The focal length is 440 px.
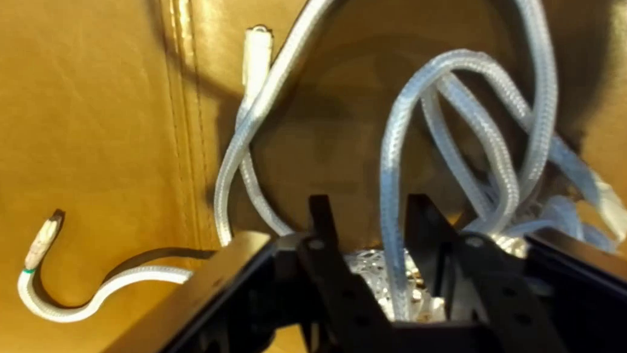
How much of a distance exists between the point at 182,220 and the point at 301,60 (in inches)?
3.62

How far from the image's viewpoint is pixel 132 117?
0.178 m

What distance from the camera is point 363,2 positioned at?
0.522 feet

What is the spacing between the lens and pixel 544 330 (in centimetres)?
8.5

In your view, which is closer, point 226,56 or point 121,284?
point 226,56

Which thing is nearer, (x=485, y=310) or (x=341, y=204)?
(x=485, y=310)

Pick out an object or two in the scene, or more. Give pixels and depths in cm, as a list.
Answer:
- tan leather chair (60, 112): 17.6 cm
- shiny crinkled material (374, 263): 21.0 cm

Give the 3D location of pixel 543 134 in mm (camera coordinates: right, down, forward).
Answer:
(87, -16, 172)

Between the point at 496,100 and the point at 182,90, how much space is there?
124 millimetres

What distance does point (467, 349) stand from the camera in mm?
90

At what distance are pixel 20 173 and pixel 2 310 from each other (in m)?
0.084

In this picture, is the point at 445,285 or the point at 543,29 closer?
the point at 445,285

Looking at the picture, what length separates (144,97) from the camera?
0.174 metres

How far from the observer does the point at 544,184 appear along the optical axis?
0.194 metres

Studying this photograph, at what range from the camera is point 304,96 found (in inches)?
6.94

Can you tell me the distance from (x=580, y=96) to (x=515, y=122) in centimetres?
2.3

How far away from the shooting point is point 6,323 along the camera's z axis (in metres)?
0.225

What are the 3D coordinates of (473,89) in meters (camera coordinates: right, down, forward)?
(0.063, -0.034, 0.177)
